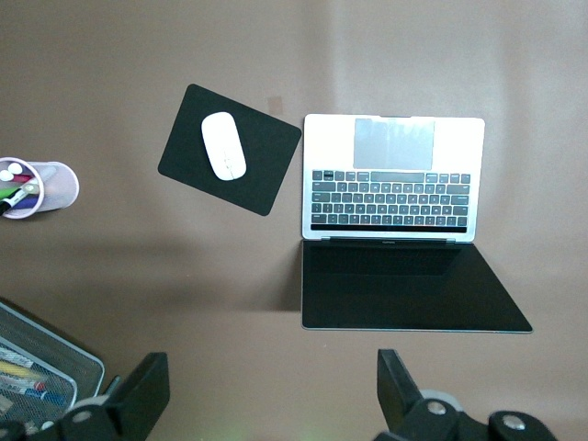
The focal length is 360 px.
<question>Now find how far the laptop at pixel column 391, row 221 is from the spot at column 285, row 377.
1) 655 mm
2) 347 mm
3) 1237 mm</question>
<answer>2) 347 mm</answer>
<question>Where along the depth axis is the spot at column 118, row 295, counting from the camera?
1) 6343 mm
2) 1376 mm
3) 641 mm
4) 2954 mm</question>
<answer>3) 641 mm</answer>
<question>depth of the laptop at pixel column 391, row 221
1) 1117 mm
2) 618 mm
3) 3658 mm
4) 2022 mm</question>
<answer>2) 618 mm</answer>
